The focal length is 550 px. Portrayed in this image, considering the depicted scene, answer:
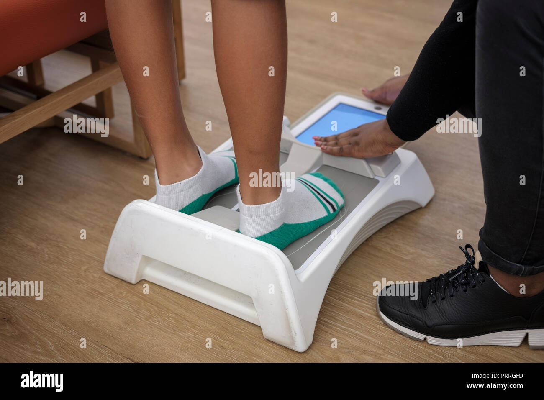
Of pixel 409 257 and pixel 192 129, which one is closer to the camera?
pixel 409 257

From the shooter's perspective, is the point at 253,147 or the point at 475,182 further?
the point at 475,182

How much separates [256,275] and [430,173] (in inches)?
26.4

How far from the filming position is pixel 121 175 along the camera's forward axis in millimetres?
1318

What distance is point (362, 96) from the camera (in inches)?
65.2

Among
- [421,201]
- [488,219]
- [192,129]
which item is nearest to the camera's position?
[488,219]

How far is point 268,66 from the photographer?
734mm

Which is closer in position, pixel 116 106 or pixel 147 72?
pixel 147 72

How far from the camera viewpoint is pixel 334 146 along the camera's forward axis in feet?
3.90

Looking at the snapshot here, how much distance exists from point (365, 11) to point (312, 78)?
654 millimetres

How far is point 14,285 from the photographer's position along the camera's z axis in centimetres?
99

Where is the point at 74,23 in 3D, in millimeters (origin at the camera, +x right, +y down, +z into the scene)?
(-377, -337, 1057)

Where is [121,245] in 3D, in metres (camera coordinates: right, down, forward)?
(-0.27, 0.08, 0.99)

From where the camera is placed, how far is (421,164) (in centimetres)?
125

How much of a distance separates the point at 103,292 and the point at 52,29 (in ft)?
1.61

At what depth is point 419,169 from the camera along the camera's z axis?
1.21 m

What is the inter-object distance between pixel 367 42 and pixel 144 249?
1.35 metres

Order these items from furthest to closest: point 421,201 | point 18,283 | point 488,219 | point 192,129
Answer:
1. point 192,129
2. point 421,201
3. point 18,283
4. point 488,219

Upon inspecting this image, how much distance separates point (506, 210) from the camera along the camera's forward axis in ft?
2.48

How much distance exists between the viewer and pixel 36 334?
91 cm

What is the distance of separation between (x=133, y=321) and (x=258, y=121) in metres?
0.42

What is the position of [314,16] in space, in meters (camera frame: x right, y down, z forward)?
(0.17, -0.72, 2.19)
